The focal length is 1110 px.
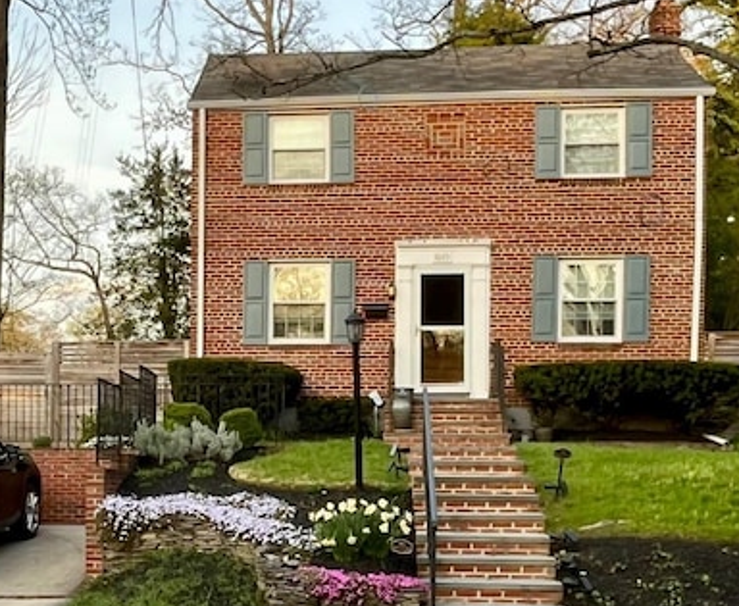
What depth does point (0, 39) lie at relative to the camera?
23.3m

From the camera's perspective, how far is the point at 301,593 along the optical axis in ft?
30.9

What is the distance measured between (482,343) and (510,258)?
147 cm

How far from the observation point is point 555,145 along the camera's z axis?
18237 mm

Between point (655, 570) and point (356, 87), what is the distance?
10678 millimetres

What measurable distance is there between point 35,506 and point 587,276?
31.0ft

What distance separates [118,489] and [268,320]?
6.49m

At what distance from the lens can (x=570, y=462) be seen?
1347 centimetres

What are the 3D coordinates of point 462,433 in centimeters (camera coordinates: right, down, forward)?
(120, 170, 1463)

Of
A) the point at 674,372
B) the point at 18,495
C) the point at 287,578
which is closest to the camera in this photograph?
the point at 287,578

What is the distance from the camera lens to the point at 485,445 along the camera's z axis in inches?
551

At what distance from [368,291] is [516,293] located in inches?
93.7

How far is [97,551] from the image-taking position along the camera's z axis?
10965 mm

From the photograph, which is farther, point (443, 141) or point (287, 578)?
point (443, 141)

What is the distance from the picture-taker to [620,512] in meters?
11.5

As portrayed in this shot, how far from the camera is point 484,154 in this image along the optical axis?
18290 mm

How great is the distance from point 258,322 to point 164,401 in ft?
6.90

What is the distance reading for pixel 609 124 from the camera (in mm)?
18377

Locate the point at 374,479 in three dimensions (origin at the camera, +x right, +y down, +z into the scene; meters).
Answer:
(0.05, 2.01, 12.73)

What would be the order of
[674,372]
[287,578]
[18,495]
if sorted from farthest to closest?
[674,372], [18,495], [287,578]

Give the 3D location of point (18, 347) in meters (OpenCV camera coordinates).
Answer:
(-13.70, 1.74, 42.51)

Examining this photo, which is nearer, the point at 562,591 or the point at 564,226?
the point at 562,591

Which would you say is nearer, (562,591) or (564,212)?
(562,591)
